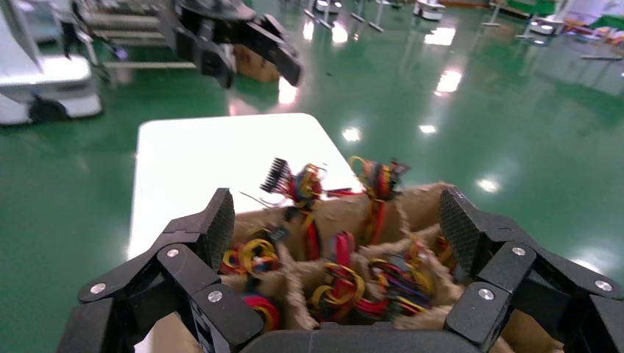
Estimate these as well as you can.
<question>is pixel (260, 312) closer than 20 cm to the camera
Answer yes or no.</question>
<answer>no</answer>
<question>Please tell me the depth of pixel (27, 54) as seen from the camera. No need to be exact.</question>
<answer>145 cm</answer>
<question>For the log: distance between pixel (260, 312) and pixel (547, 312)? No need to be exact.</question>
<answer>28 cm</answer>
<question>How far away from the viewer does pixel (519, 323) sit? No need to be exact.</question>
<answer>40 cm</answer>
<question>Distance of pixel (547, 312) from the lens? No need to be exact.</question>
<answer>9 cm</answer>
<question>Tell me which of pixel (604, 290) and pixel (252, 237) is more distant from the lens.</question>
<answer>pixel (252, 237)</answer>
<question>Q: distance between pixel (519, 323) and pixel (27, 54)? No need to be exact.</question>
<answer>203 cm</answer>
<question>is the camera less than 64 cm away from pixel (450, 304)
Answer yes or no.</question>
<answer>yes</answer>
